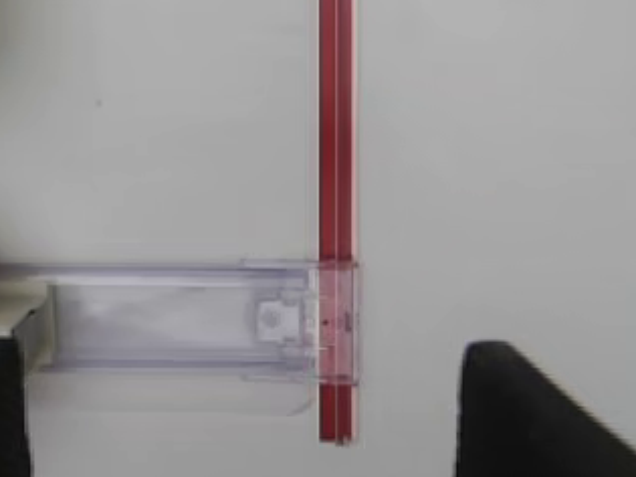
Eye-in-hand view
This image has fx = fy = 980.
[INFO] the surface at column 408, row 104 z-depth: 11.8 inches.
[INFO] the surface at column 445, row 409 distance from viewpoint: 12.6 inches.
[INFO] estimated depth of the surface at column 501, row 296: 12.3 inches.
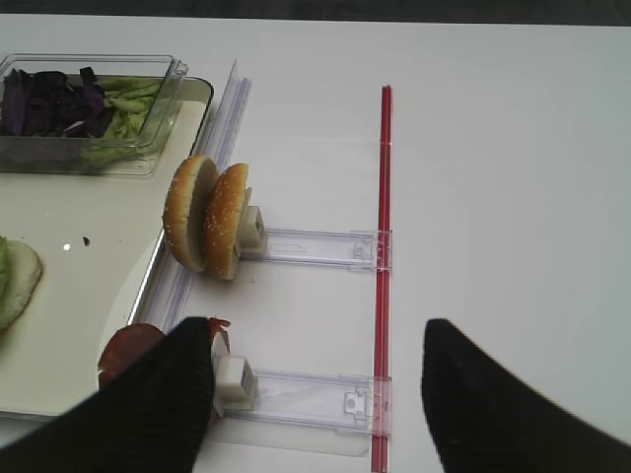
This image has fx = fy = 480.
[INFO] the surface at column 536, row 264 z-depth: 15.7 inches.
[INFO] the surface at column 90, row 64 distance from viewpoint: 20.9 inches.
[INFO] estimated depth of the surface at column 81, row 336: 14.7 inches.
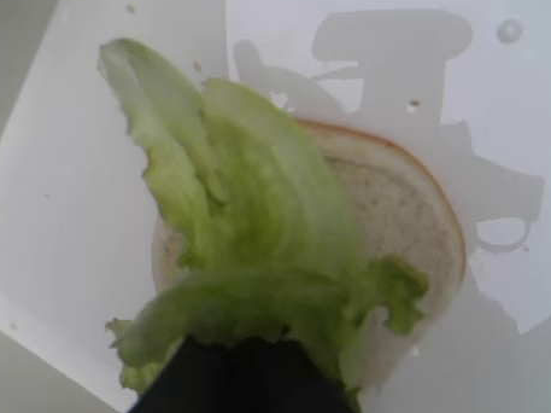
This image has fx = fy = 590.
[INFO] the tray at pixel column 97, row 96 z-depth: 7.1 inches.
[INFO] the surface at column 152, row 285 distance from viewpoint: 7.7 inches.
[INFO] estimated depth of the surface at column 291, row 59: 6.6 inches.
